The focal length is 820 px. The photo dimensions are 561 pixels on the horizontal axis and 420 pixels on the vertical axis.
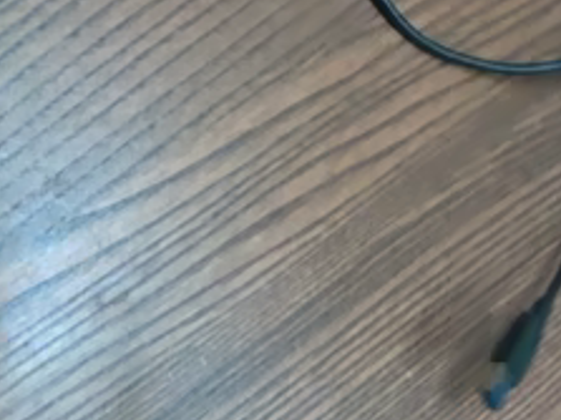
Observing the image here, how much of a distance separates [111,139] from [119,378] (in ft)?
0.28

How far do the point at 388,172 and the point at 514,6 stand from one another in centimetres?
9.8

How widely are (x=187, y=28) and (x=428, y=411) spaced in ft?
0.55

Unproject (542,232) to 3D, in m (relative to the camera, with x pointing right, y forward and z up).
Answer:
(0.101, 0.349, -0.009)

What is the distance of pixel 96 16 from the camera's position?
292 millimetres

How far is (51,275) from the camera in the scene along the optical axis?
0.27 metres

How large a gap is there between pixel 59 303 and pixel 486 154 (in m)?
0.18

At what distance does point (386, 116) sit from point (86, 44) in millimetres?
120

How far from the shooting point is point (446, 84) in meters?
0.34

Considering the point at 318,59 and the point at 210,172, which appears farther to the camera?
the point at 318,59

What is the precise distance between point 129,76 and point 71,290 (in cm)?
8.1

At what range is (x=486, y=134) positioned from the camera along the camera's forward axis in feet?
1.14

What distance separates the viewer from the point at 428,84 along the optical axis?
0.34 m

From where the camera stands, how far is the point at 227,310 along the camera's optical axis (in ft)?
0.96

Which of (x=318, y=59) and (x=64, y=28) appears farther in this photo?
(x=318, y=59)

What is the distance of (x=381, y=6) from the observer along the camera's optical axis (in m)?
0.34

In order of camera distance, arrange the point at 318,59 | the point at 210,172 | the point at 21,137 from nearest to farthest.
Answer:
the point at 21,137
the point at 210,172
the point at 318,59

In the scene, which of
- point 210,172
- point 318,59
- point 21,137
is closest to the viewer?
point 21,137

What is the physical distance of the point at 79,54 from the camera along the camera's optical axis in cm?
28.8

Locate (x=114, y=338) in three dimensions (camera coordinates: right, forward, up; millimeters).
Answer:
(-57, 276, -44)

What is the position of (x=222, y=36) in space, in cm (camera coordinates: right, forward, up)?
(-2.3, 31.0, 6.6)

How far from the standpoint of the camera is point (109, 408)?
0.27m

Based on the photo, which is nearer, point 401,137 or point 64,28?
point 64,28
